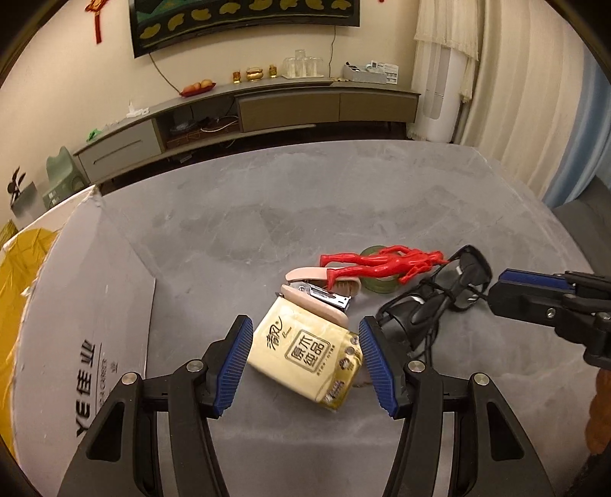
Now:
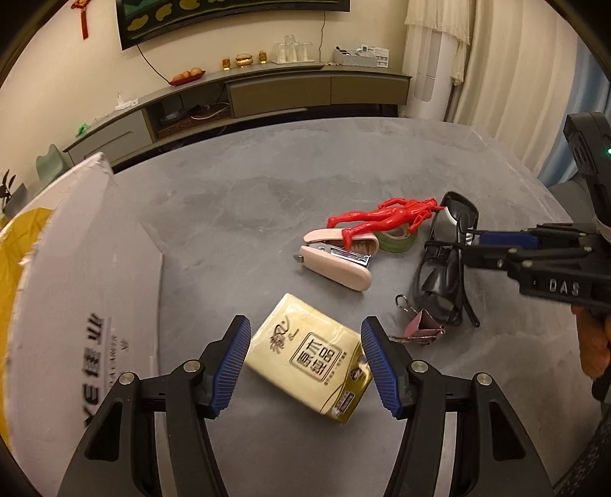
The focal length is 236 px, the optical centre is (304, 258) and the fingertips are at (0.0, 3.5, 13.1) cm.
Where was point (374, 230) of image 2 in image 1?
[364, 275]
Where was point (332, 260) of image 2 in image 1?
[310, 301]
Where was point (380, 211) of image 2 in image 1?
[376, 257]
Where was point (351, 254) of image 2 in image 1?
[332, 295]
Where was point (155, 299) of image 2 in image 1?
[147, 322]
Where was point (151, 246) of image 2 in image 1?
[144, 272]
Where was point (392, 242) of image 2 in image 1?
[380, 284]
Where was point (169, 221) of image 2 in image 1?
[164, 245]
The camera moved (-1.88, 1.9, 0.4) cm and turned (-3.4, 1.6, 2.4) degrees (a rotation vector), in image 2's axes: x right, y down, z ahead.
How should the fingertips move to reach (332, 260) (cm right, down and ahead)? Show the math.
In image 1: (310, 301)
Lens distortion: small
Corrected for the turn = (310, 301) rotated by (3.4, -1.6, -2.4) degrees = (305, 287)
Disparity in x = 305 - 332 = -27 px
Pixels from centre = 305 - 304 = 1 px
Depth = (focal length * move right - pixels from centre * move ahead) / disparity = (236 * (-1.88) - 1 * 0.4) / (-27) = (-443.68 - 0.4) / (-27) = -444.08 / (-27) = 16.4 cm
Right of the camera = (x - centre x) * depth / focal length = (332 - 304) * 16.4 / 236 = 1.9 cm
Down from the camera = (y - centre y) * depth / focal length = (260 - 258) * 16.4 / 236 = 0.1 cm
From the fingertips = (right, down, depth) - fingertips = (1.9, 0.1, 16.4) - (0.0, 3.5, 13.1) = (1.9, -3.4, 3.3) cm
Between the fingers? no
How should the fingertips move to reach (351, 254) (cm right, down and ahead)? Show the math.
In image 1: (332, 295)
Lens distortion: small
Corrected for the turn = (332, 295) rotated by (3.4, -1.6, -2.4) degrees = (326, 280)
Disparity in y = 280 - 254 = 26 px
Pixels from centre = 280 - 258 = 22 px
Depth = (focal length * move down - pixels from centre * move ahead) / disparity = (236 * 1.9 - 22 * 0.4) / 26 = (448.4 - 8.8) / 26 = 439.6 / 26 = 16.9 cm
Right of the camera = (x - centre x) * depth / focal length = (351 - 304) * 16.9 / 236 = 3.4 cm
Down from the camera = (y - centre y) * depth / focal length = (254 - 258) * 16.9 / 236 = -0.3 cm
From the fingertips = (right, down, depth) - fingertips = (3.4, -0.3, 16.9) - (0.0, 3.5, 13.1) = (3.4, -3.8, 3.8) cm
Between the fingers? no
